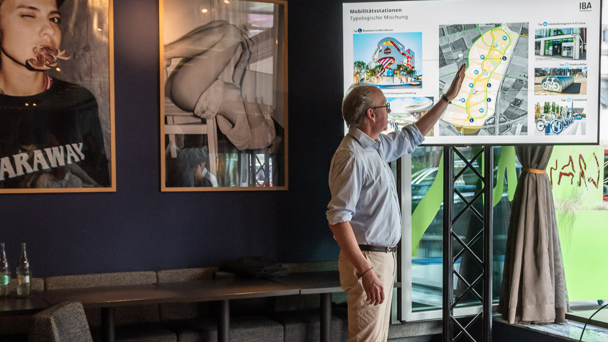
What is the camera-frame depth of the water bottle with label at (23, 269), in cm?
341.0
